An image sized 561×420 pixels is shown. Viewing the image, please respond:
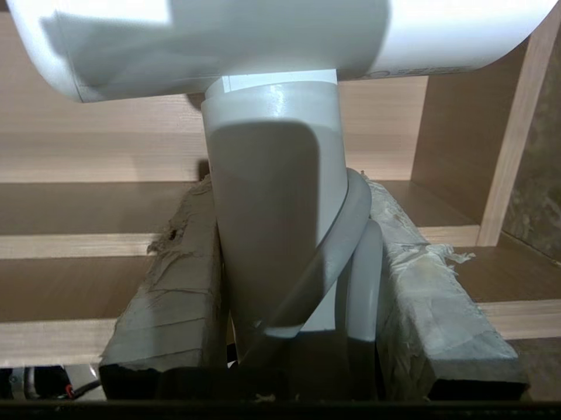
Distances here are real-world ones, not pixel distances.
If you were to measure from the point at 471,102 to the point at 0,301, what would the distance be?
35.4 cm

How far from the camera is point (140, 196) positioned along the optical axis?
0.325 meters

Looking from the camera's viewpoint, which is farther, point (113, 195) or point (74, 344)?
point (113, 195)

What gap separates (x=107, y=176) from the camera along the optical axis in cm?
34.0

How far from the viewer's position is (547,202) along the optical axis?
377 millimetres

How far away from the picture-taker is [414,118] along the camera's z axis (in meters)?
0.373

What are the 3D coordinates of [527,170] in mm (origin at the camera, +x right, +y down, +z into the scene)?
(252, -41, 397)

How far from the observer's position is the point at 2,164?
31.9 cm

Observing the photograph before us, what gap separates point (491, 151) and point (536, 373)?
10.24 inches

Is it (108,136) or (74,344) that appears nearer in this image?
(74,344)

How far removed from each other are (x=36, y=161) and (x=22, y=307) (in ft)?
0.554

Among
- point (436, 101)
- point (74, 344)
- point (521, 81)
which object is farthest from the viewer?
point (436, 101)

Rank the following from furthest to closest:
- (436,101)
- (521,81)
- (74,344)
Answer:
(436,101) → (521,81) → (74,344)

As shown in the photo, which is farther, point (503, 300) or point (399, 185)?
point (399, 185)

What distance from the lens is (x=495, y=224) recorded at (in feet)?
0.982

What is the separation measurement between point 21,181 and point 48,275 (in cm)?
14.3

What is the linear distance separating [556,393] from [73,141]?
0.509 metres

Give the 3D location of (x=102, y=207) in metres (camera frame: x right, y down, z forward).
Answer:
(-0.146, -0.002, 0.301)

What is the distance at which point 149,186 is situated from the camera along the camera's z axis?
34.3 cm

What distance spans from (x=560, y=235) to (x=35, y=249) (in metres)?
0.446

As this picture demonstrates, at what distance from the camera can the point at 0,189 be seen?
0.315 meters

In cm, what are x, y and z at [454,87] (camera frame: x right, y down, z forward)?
(14.6, -10.3, 32.5)

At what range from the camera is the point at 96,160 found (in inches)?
13.01
